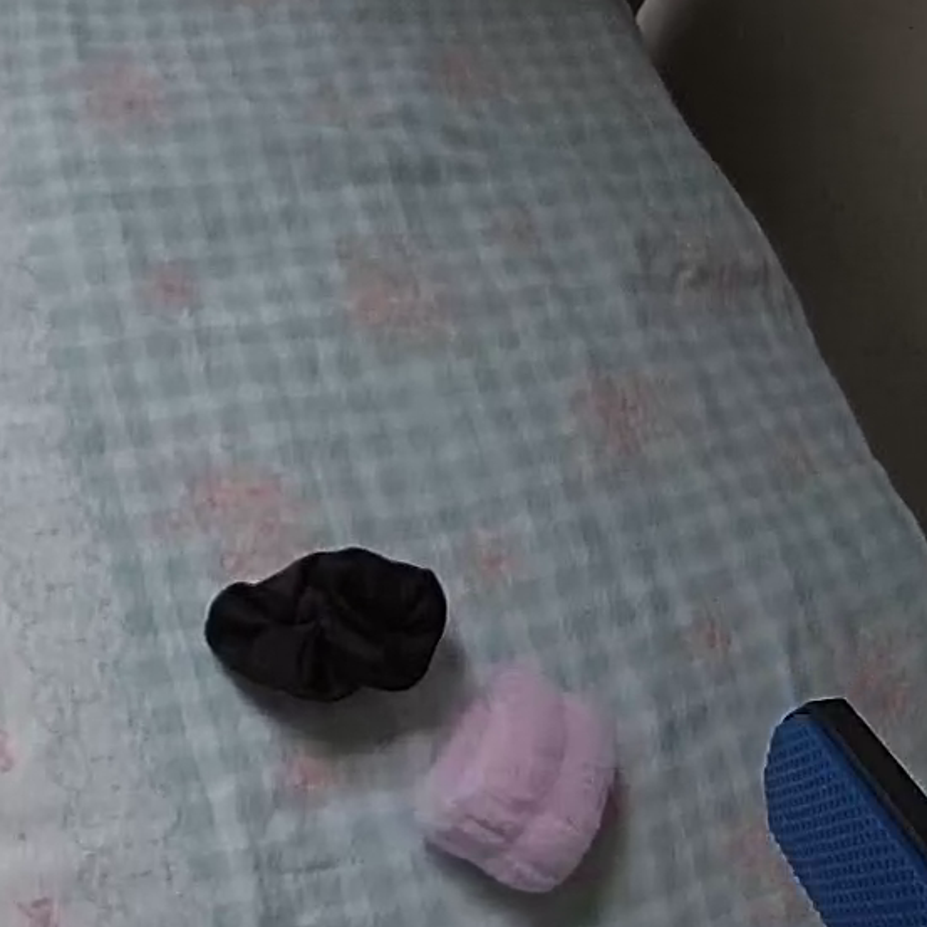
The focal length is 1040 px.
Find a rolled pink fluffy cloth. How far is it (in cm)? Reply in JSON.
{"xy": [520, 803], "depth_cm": 30.3}
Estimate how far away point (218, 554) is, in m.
0.37
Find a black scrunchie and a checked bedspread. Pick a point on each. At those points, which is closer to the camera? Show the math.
Black scrunchie: at (327, 622), depth ≈ 32.6 cm
Checked bedspread: at (170, 222), depth ≈ 42.9 cm
Depths: 32.6 < 42.9
Closer: black scrunchie
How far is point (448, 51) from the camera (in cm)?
51.3
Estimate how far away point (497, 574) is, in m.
0.39
